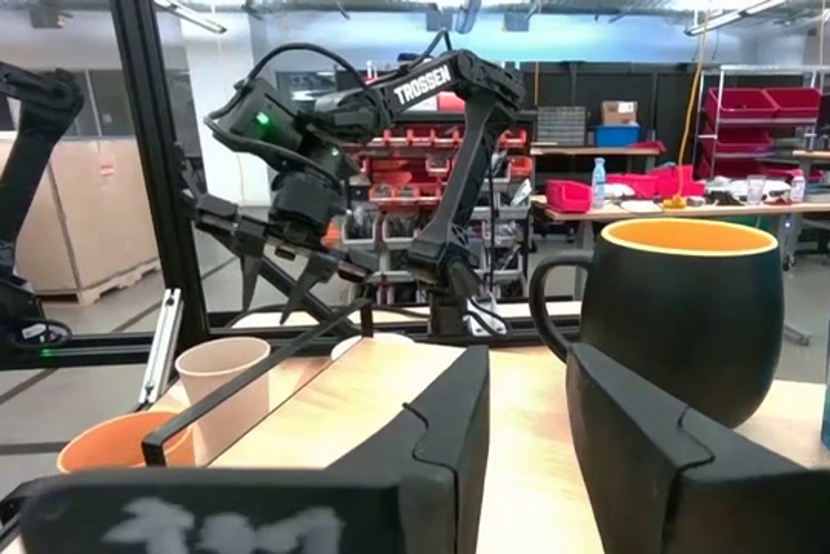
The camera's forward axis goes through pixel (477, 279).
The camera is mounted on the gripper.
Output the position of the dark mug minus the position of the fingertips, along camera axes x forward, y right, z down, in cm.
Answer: (11.5, 8.1, -0.9)
